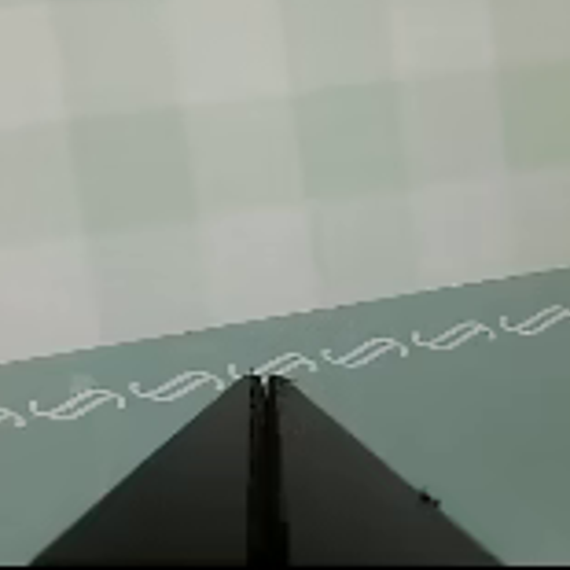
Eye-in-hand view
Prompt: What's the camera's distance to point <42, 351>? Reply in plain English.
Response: From the lens, point <42, 351> is about 0.303 meters away.

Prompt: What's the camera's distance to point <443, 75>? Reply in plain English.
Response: From the lens, point <443, 75> is about 0.323 meters away.

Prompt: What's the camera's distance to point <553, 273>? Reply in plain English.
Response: From the lens, point <553, 273> is about 0.338 meters away.

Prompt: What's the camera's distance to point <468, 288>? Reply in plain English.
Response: From the lens, point <468, 288> is about 0.332 meters away.

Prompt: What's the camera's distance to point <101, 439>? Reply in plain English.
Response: From the lens, point <101, 439> is about 0.309 meters away.

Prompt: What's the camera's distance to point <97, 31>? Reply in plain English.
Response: From the lens, point <97, 31> is about 0.297 meters away.

